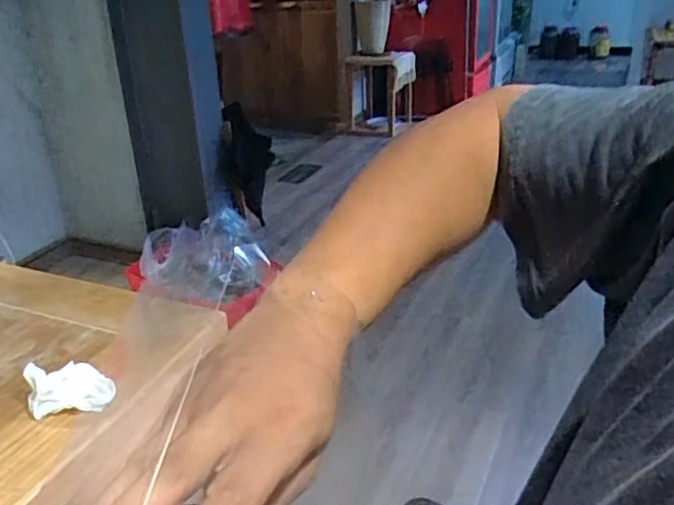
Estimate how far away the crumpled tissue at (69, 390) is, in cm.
64.9
